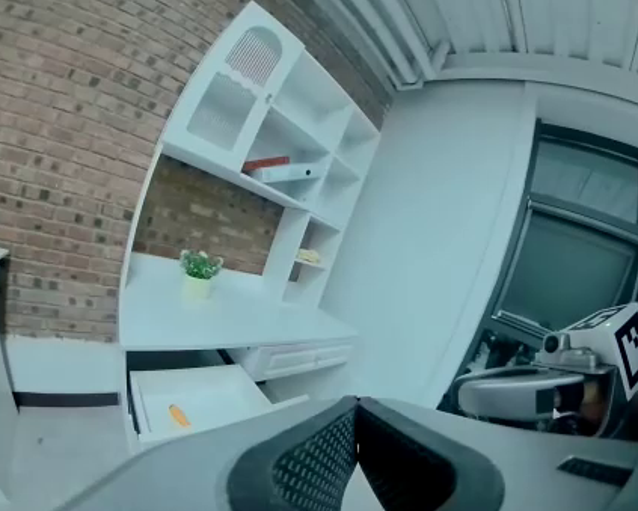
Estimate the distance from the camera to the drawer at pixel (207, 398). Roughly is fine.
0.61 m
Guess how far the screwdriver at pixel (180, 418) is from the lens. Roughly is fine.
0.49 m
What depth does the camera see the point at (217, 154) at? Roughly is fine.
0.79 m
